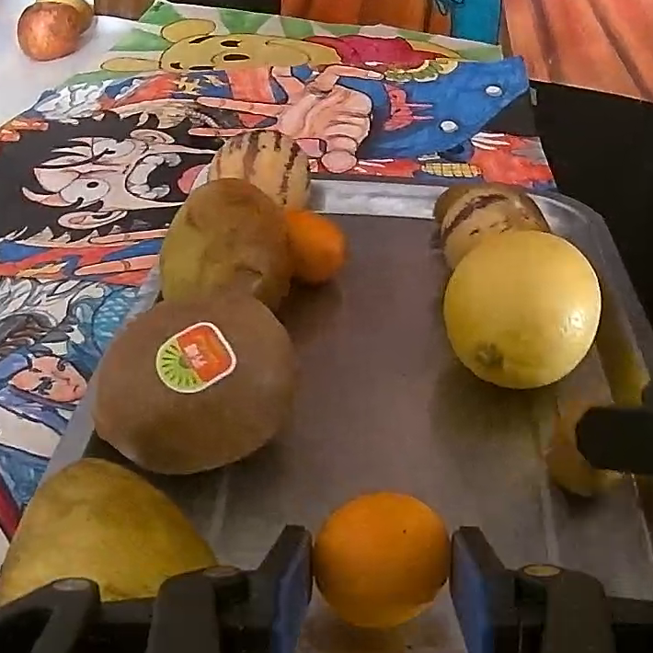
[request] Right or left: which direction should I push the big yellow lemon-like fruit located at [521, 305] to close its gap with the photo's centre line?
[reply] left
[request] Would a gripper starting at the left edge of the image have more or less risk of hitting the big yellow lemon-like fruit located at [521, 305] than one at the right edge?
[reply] less
